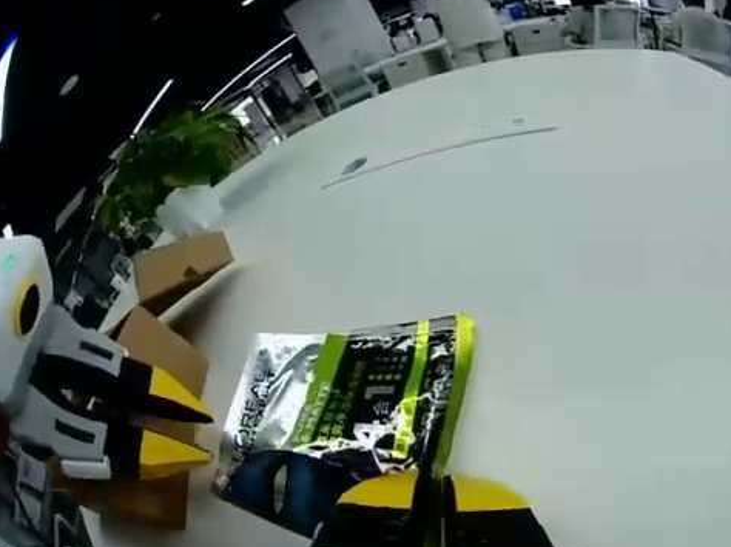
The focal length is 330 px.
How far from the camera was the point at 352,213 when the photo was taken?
31.4cm

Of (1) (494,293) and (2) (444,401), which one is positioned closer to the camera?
(2) (444,401)

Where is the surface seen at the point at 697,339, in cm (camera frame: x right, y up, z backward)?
(13.6, -2.2, -8.0)

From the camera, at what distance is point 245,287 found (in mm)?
329

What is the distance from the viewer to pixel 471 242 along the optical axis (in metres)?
0.20

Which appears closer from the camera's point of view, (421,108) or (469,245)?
(469,245)

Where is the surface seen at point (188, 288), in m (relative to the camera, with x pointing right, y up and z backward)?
(-0.212, -0.010, -0.348)

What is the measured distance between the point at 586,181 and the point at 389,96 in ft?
2.42

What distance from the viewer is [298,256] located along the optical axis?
0.31 meters

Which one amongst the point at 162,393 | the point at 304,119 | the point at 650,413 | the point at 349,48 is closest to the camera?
the point at 650,413

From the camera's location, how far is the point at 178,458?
13.5 centimetres

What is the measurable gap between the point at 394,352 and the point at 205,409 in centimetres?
12.2

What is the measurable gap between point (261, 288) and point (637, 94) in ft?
1.62

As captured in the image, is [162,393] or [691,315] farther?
[162,393]

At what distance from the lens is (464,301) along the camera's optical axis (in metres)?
0.17

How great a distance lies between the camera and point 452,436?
0.12m

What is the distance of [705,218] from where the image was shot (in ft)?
0.37

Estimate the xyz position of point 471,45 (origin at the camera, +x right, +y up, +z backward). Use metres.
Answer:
(0.684, 1.828, -2.001)

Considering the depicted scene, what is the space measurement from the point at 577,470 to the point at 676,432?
4.2 centimetres

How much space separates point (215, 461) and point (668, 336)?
27.0 cm

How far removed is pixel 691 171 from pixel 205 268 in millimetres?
438

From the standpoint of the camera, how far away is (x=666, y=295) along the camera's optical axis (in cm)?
10.2

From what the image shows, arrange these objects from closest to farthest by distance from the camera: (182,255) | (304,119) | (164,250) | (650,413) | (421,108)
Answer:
(650,413) < (164,250) < (182,255) < (421,108) < (304,119)
